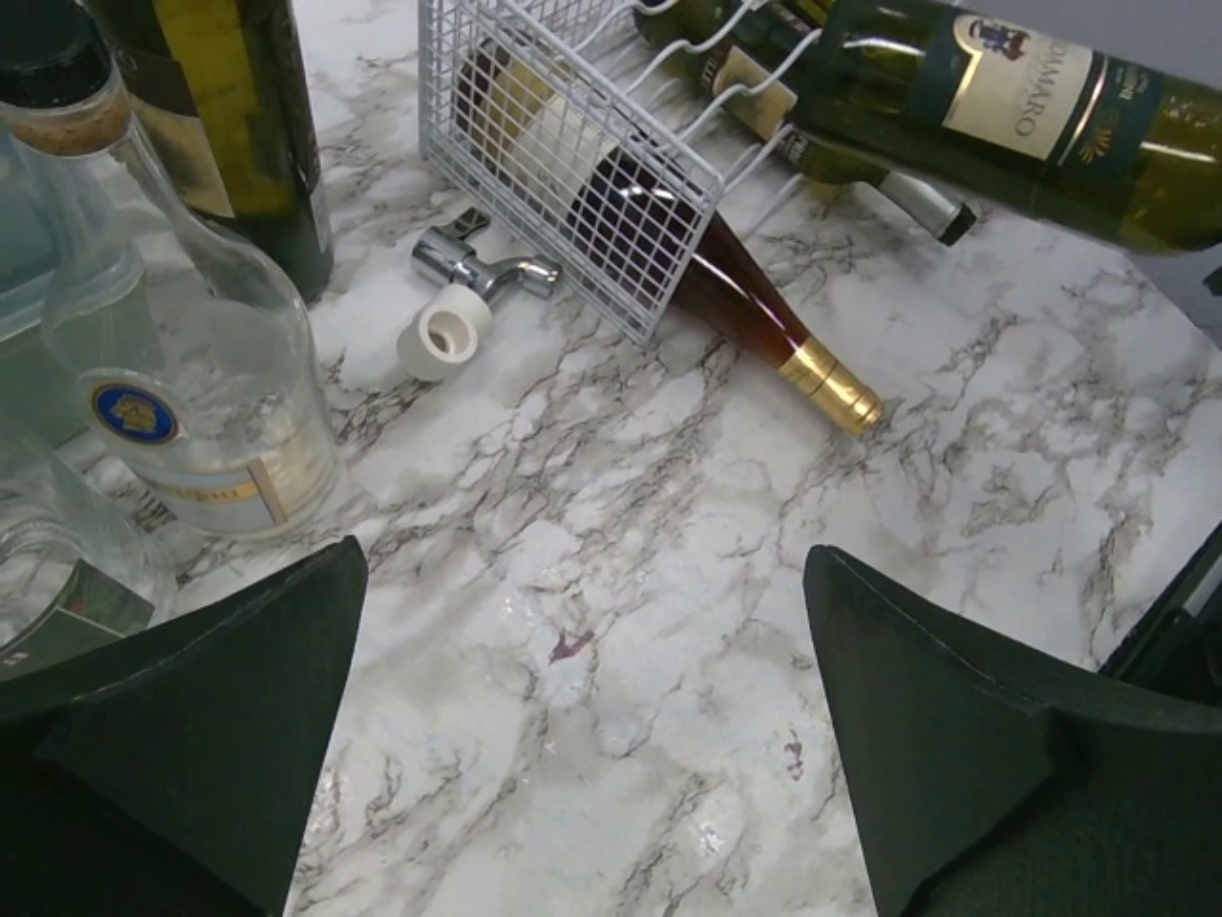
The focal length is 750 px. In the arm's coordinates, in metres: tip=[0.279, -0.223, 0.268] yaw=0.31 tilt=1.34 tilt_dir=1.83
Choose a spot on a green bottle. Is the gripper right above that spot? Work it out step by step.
Green bottle: pixel (1100, 144)
Spot straight below the gripper: (493, 727)
Error right in the picture ≈ 0.236 m
Error up in the picture ≈ 0.224 m
Picture right, in the arm's axes = (cos(yaw), sin(yaw)) = (cos(0.31), sin(0.31)) = (0.952, 0.305)
Picture up, in the arm's axes = (-sin(yaw), cos(yaw)) = (-0.305, 0.952)
Move = error right × picture right + error up × picture up = 0.236 × (0.952, 0.305) + 0.224 × (-0.305, 0.952) = (0.156, 0.285) m
Target = tip + move = (0.279, -0.223) + (0.156, 0.285) = (0.435, 0.062) m
Distance to move = √(0.156² + 0.285²) = 0.325 m
Lined up (within 0.02 m)? 0.325 ≥ 0.02, so no
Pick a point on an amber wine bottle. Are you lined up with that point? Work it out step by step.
Amber wine bottle: pixel (625, 218)
Spot straight below the gripper: (493, 727)
Error right in the picture ≈ 0.046 m
Error up in the picture ≈ 0.252 m
Picture right, in the arm's axes = (cos(yaw), sin(yaw)) = (cos(0.31), sin(0.31)) = (0.952, 0.305)
Picture up, in the arm's axes = (-sin(yaw), cos(yaw)) = (-0.305, 0.952)
Move = error right × picture right + error up × picture up = 0.046 × (0.952, 0.305) + 0.252 × (-0.305, 0.952) = (-0.033, 0.254) m
Target = tip + move = (0.279, -0.223) + (-0.033, 0.254) = (0.246, 0.031) m
Distance to move = √((-0.033)² + 0.254²) = 0.256 m
Lined up (within 0.02 m)? 0.256 ≥ 0.02, so no
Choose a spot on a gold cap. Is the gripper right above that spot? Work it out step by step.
Gold cap: pixel (812, 367)
Spot straight below the gripper: (493, 727)
Error right in the picture ≈ 0.171 m
Error up in the picture ≈ 0.202 m
Picture right, in the arm's axes = (cos(yaw), sin(yaw)) = (cos(0.31), sin(0.31)) = (0.952, 0.305)
Picture up, in the arm's axes = (-sin(yaw), cos(yaw)) = (-0.305, 0.952)
Move = error right × picture right + error up × picture up = 0.171 × (0.952, 0.305) + 0.202 × (-0.305, 0.952) = (0.101, 0.244) m
Target = tip + move = (0.279, -0.223) + (0.101, 0.244) = (0.380, 0.021) m
Distance to move = √(0.101² + 0.244²) = 0.264 m
Lined up (within 0.02 m)? 0.264 ≥ 0.02, so no
